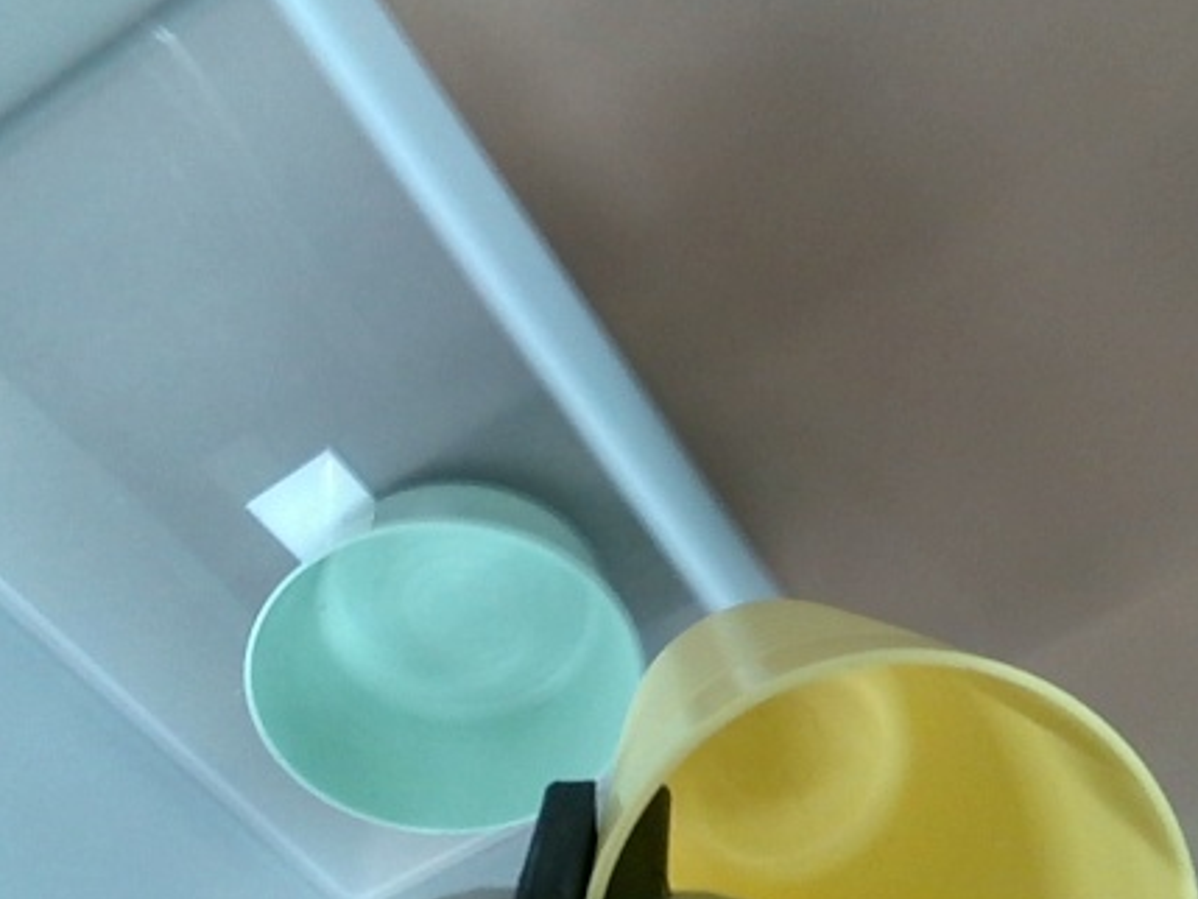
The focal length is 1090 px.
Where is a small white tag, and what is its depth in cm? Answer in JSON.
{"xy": [314, 506], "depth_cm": 35.2}
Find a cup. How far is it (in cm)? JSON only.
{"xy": [945, 844], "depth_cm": 19.8}
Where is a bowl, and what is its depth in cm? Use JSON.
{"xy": [442, 649], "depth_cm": 38.1}
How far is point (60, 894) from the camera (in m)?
0.332
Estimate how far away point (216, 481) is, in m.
0.344
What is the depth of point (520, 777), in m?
0.404
